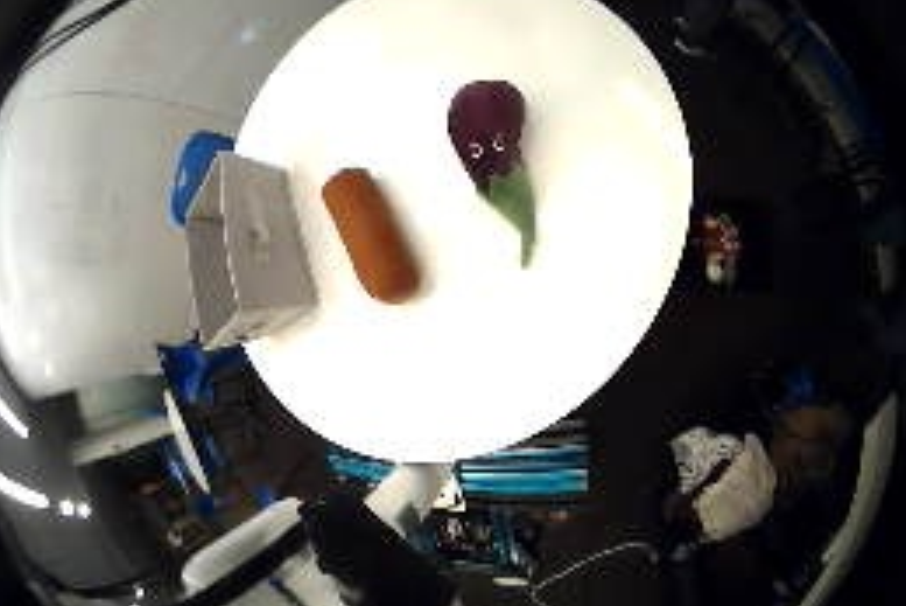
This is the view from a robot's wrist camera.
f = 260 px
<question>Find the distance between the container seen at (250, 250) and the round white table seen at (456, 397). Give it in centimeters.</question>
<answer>40.3 cm</answer>
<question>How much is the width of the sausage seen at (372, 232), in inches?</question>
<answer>2.9 in</answer>
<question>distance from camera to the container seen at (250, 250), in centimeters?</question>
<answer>36.9 cm</answer>
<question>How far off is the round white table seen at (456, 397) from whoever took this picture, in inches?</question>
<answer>14.5 in</answer>
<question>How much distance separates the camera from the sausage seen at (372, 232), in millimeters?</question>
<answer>315 mm</answer>
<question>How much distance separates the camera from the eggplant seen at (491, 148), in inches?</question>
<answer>9.7 in</answer>
